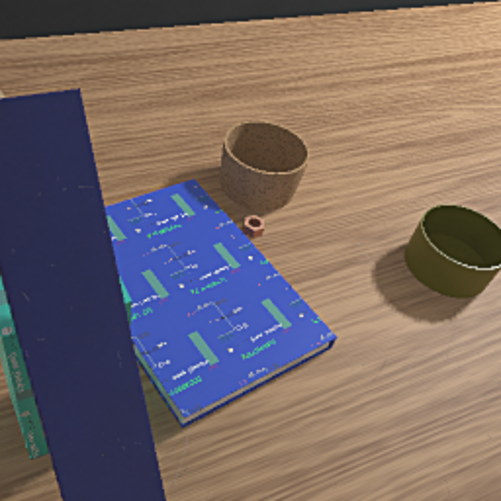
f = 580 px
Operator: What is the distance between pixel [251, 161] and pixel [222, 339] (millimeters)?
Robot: 213 millimeters.
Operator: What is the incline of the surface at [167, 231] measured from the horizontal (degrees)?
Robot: 0°.
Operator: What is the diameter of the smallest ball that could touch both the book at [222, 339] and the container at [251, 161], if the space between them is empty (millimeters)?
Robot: 22 millimeters.
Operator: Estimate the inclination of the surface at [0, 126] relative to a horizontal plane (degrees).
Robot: 53°.
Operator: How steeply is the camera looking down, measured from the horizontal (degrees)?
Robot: 44°.
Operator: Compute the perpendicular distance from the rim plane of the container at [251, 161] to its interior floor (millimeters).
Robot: 39 millimeters.
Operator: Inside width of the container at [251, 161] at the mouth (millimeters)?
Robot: 68 millimeters.
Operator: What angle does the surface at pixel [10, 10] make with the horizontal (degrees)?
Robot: 90°.
